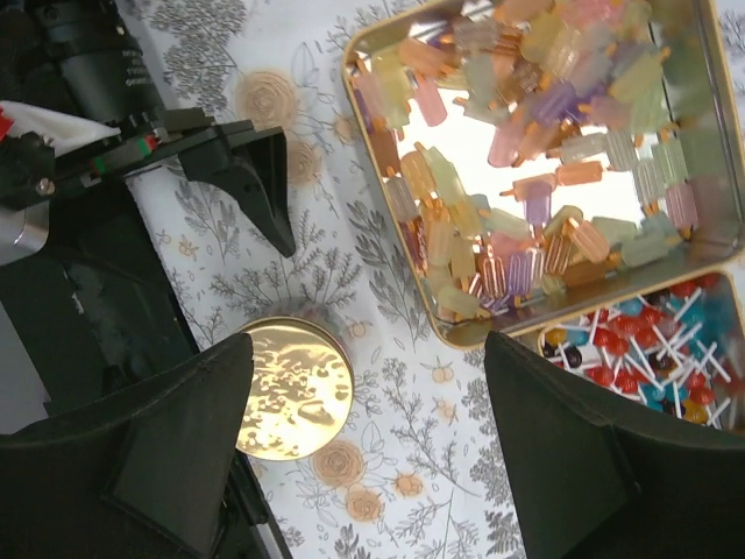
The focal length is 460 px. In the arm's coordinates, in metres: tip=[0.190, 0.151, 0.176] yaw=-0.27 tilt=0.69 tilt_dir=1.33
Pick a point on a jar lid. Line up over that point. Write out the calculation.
Jar lid: pixel (291, 387)
Spot straight below the gripper: (378, 269)
Gap right in the picture ≈ -0.047 m
Gap up in the picture ≈ -0.058 m
Picture right, in the arm's axes = (cos(yaw), sin(yaw)) = (cos(-0.27), sin(-0.27)) = (0.964, -0.267)
Picture up, in the arm's axes = (-sin(yaw), cos(yaw)) = (0.267, 0.964)
Move = gap right * picture right + gap up * picture up = -0.047 * (0.964, -0.267) + (-0.058) * (0.267, 0.964) = (-0.061, -0.043) m
Goal = tip + move = (0.190, 0.151) + (-0.061, -0.043) = (0.129, 0.108) m
Distance to move = sqrt((-0.061)^2 + (-0.043)^2) = 0.075 m
Already lined up (within 0.02 m)? 0.075 >= 0.02, so no
